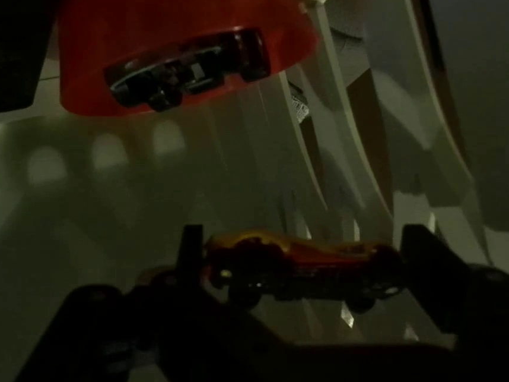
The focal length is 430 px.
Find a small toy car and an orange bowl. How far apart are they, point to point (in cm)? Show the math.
Small toy car: pixel (303, 271), depth ≈ 14.4 cm
Orange bowl: pixel (174, 3), depth ≈ 14.9 cm
Offset in the image plane ≈ 10.1 cm
Depth offset = 14.9 - 14.4 = 0.5 cm
Total distance = √(offset in the image plane² + depth offset²) = √(10.1² + 0.5²) = 10.1 cm
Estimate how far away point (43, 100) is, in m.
0.28
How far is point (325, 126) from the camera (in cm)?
24.8
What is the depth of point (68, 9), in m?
0.17
